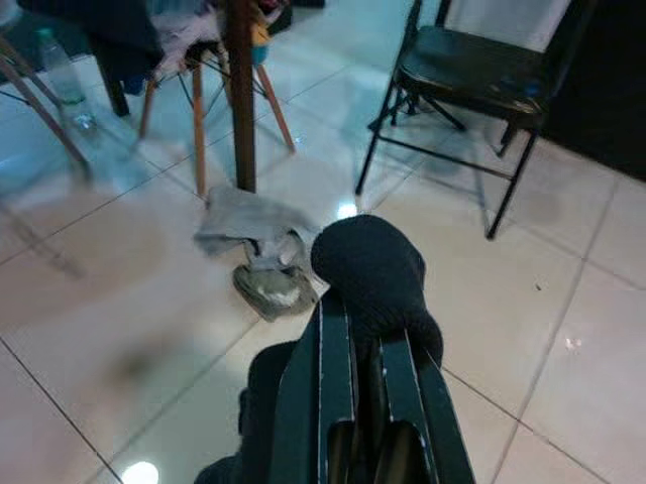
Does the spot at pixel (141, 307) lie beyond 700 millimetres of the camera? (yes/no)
Yes.
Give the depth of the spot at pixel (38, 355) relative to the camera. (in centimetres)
85.1 centimetres.
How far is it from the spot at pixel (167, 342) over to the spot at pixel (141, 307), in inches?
4.5 inches.
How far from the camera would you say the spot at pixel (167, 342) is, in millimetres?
891 millimetres.
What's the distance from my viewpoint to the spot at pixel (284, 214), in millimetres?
1069 millimetres.
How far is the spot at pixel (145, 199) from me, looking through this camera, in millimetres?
1166 millimetres.
